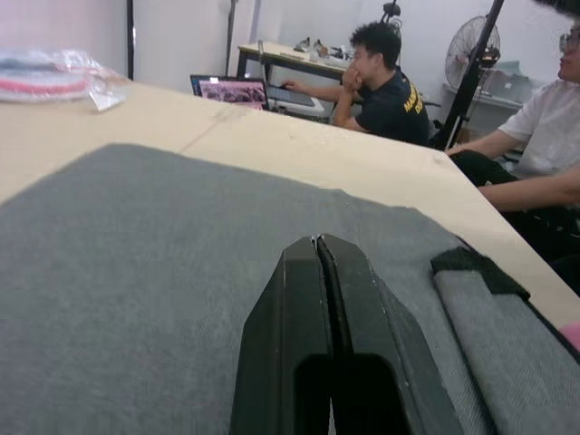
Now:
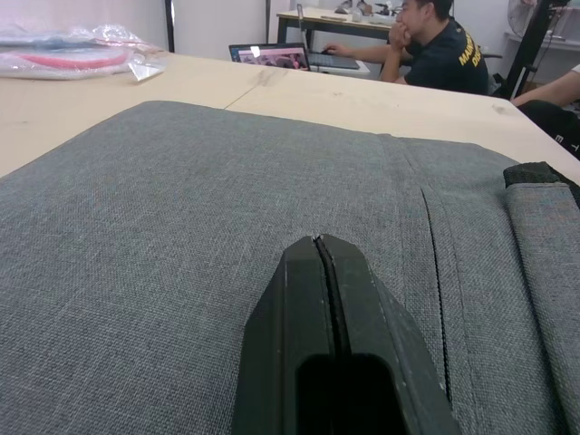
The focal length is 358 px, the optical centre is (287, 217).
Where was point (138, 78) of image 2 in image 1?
[98, 107]
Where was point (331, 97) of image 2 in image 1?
[288, 140]
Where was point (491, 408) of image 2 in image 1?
out of view
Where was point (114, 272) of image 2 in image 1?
[101, 335]
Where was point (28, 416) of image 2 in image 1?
out of view
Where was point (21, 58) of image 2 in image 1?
out of view
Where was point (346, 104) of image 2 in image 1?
[302, 149]
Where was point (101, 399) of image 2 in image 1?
out of view
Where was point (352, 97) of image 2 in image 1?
[307, 141]
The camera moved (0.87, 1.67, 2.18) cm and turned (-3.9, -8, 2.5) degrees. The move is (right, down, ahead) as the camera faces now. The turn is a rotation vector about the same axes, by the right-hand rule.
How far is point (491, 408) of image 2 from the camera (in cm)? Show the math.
Match in image 1: out of view, so can't triangulate
Estimated depth ≈ 7.5 cm
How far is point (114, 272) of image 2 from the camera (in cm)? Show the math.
Match in image 1: (101, 335)
Lens distortion: small
With the camera's turn undone = (101, 335) rotated by (3.9, 8, -2.5) degrees = (168, 309)
Parallax in x = 168 - 114 = 54 px
Pixels from centre = 168 - 287 = -119 px
Depth = (focal length * move right - pixels from centre * move ahead) / parallax = (358 * 0.87 - (-119) * 2.18) / 54 = (311.46 - (-259.42)) / 54 = 570.88 / 54 = 10.6 cm
